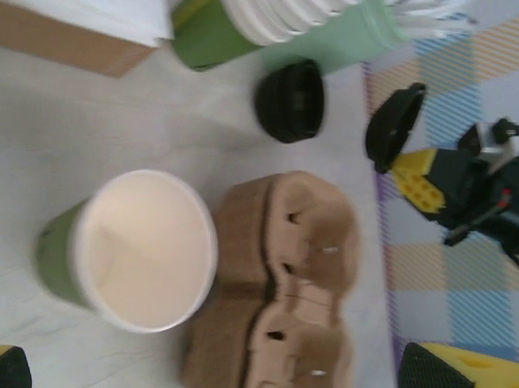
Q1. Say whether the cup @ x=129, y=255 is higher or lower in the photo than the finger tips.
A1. Higher

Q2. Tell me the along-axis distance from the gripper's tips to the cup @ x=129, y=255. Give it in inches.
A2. Approx. 7.5 in

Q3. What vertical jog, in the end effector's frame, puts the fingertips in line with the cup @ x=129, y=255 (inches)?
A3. 3.3 in down

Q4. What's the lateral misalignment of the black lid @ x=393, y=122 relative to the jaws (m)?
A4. 0.162 m to the right

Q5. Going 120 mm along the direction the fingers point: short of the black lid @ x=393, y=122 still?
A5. Yep

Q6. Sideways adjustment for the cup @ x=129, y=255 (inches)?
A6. 2.5 in to the left

